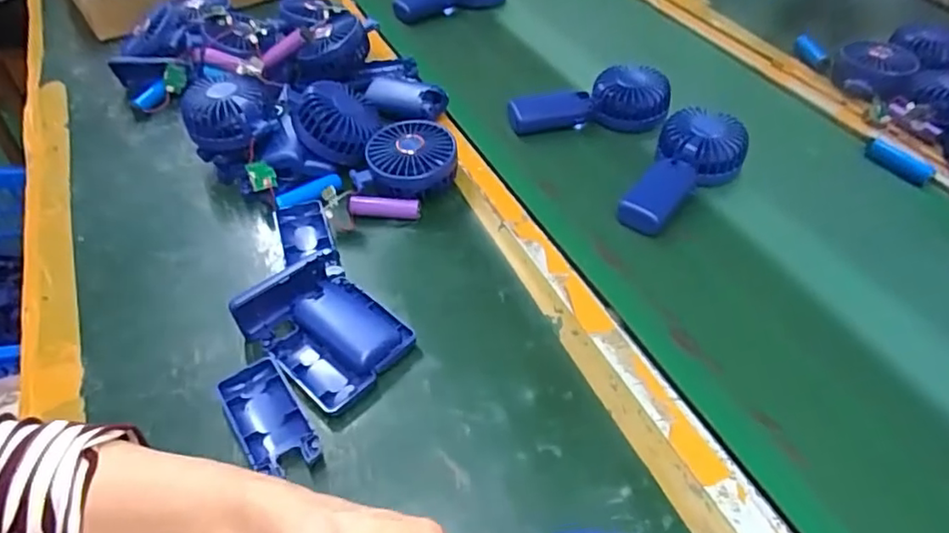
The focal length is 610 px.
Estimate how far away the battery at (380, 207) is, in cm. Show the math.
Edges: (348, 205), (420, 210)
Actual size: about 6.7 cm
Size in pixels = sqrt((420 - 348)^2 + (210 - 205)^2) = 72 px
Distance = focal length * actual size / size in pixels = 610 * 6.7 / 72 = 56.8 cm
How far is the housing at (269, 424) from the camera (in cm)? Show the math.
Edges: (256, 361), (313, 467)
Actual size: about 8.4 cm
Size in pixels = sqrt((313 - 256)^2 + (467 - 361)^2) = 120 px
Distance = focal length * actual size / size in pixels = 610 * 8.4 / 120 = 42.7 cm
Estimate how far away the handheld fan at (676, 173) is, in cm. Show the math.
Edges: (720, 111), (647, 235)
Actual size: about 14.0 cm
Size in pixels = sqrt((720 - 647)^2 + (235 - 111)^2) = 144 px
Distance = focal length * actual size / size in pixels = 610 * 14.0 / 144 = 59.3 cm
